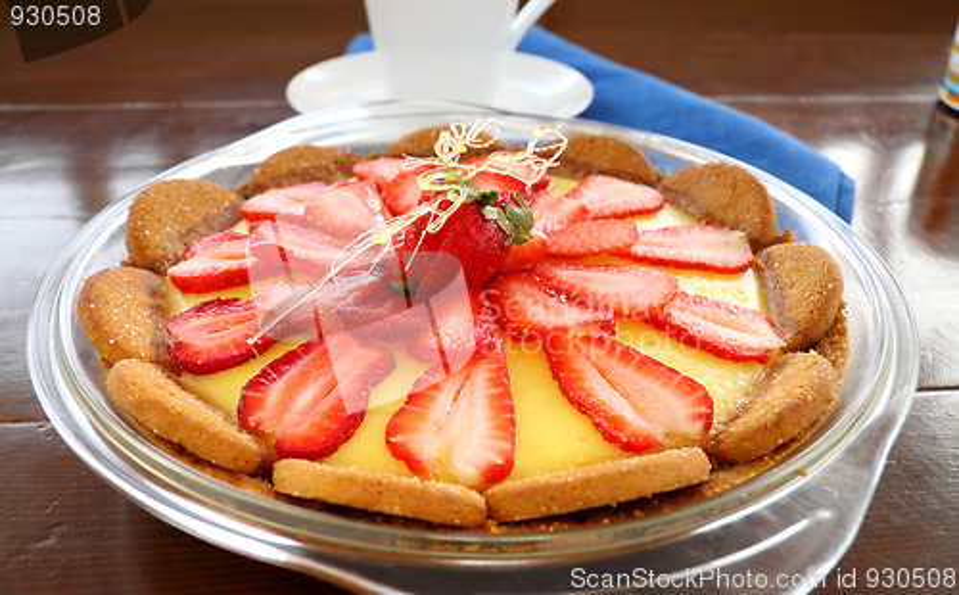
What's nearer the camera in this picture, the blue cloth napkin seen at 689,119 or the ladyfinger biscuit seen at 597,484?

the ladyfinger biscuit

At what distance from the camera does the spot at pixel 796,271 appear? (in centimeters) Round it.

43 centimeters

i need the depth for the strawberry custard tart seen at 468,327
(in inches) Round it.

16 inches

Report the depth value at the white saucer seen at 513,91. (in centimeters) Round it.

58 centimeters

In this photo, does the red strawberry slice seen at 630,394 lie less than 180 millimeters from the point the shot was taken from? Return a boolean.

false

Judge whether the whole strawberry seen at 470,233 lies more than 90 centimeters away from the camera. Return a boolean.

false

